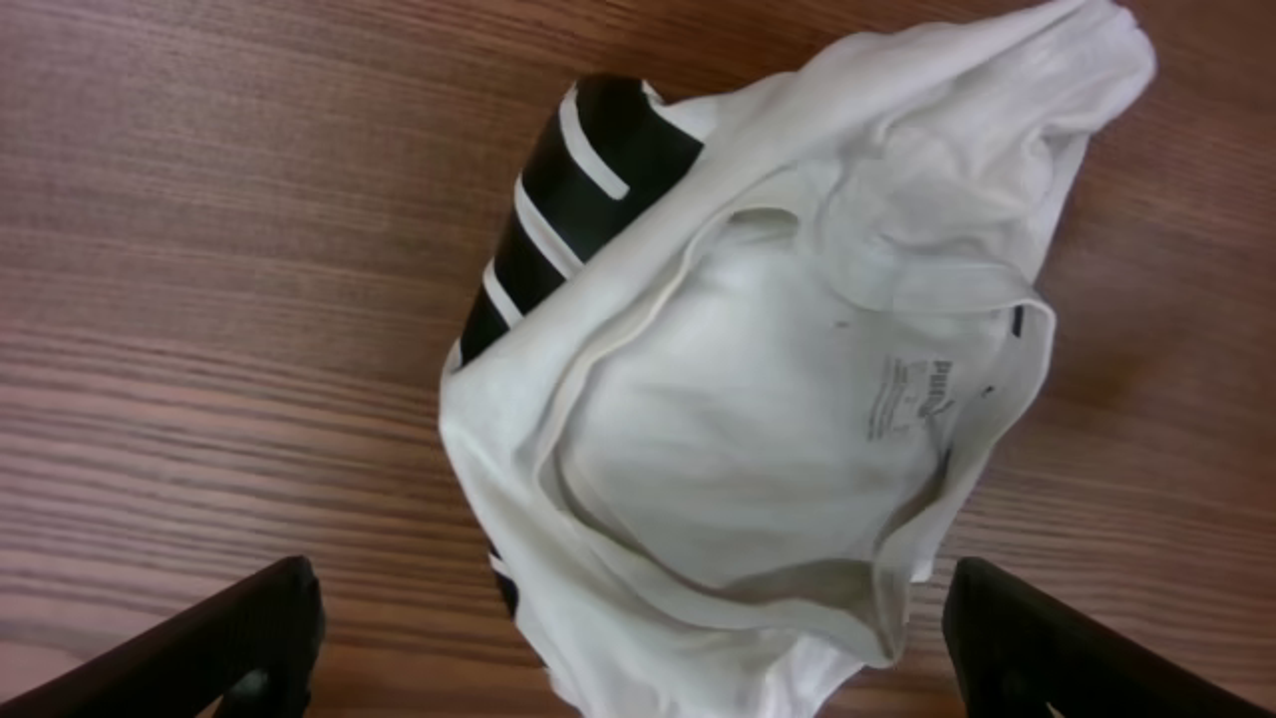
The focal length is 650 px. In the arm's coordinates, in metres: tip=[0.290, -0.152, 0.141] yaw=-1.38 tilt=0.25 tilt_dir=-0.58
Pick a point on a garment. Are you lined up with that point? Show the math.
Garment: pixel (750, 358)
Going straight down, the gripper lands at: (576, 387)
Gap right in the picture: about 0.052 m
Gap up in the picture: about 0.006 m
Picture right, in the arm's axes = (cos(yaw), sin(yaw)) = (cos(-1.38), sin(-1.38)) = (0.190, -0.982)
Picture up, in the arm's axes = (-sin(yaw), cos(yaw)) = (0.982, 0.190)
Move = gap right * picture right + gap up * picture up = 0.052 * (0.190, -0.982) + 0.006 * (0.982, 0.190) = (0.016, -0.050) m
Target = tip + move = (0.290, -0.152) + (0.016, -0.050) = (0.306, -0.202) m
Length of the move = sqrt(0.016^2 + (-0.050)^2) = 0.052 m
Lined up (within 0.02 m)? 0.052 >= 0.02, so no
